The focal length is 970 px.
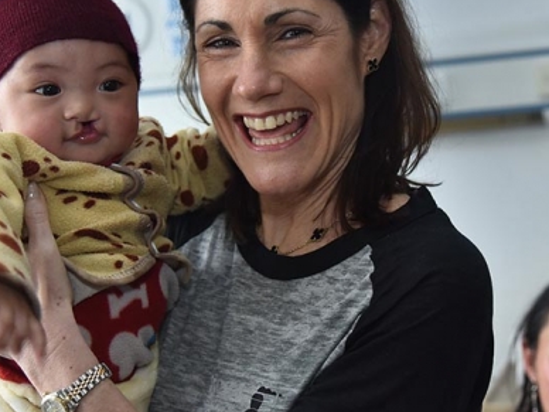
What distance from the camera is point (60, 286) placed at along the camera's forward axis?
82 cm

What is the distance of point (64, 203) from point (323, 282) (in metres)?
0.25

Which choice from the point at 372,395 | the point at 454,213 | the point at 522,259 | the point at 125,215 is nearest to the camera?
the point at 372,395

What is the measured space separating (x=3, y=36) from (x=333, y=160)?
1.07 feet

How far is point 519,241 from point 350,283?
2.63 ft

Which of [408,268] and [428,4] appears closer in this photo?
[408,268]

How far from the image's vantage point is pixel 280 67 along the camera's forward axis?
2.83ft

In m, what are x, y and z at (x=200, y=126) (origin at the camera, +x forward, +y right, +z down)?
(1.23, -0.09, -0.10)

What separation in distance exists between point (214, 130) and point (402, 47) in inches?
8.8

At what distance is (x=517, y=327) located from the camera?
55.8 inches

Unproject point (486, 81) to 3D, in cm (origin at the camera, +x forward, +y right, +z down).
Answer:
(186, 41, -24)

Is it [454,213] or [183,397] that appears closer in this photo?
[183,397]

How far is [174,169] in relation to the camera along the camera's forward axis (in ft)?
3.33

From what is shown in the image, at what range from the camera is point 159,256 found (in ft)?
3.02

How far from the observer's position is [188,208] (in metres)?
1.03

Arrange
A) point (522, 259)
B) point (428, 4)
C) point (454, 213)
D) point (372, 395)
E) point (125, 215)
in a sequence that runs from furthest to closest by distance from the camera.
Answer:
point (428, 4), point (522, 259), point (454, 213), point (125, 215), point (372, 395)

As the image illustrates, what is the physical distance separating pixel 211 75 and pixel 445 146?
653mm

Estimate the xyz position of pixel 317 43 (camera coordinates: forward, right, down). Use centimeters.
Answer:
(86, 4, -15)

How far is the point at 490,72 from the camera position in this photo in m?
1.87

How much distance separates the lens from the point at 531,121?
1767mm

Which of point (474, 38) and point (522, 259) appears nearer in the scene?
point (522, 259)

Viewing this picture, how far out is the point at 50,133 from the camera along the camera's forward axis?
891mm

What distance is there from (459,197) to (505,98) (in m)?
0.48
